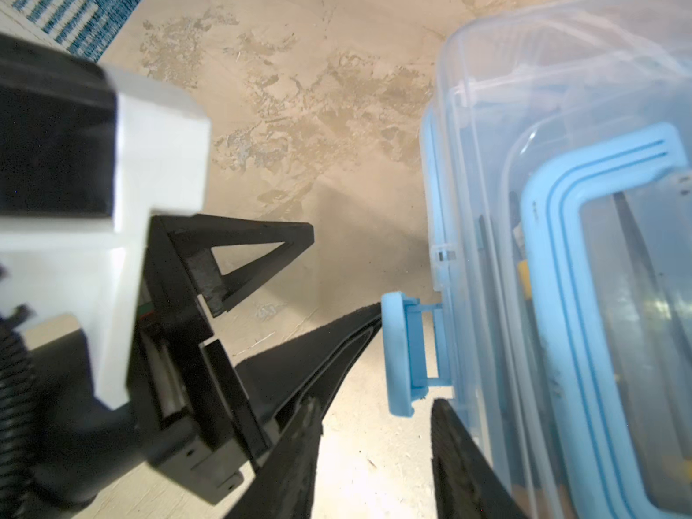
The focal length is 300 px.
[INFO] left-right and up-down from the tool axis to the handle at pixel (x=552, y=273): 6.2 cm right, 3.5 cm up.
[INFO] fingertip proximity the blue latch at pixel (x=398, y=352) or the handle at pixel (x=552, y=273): The blue latch.
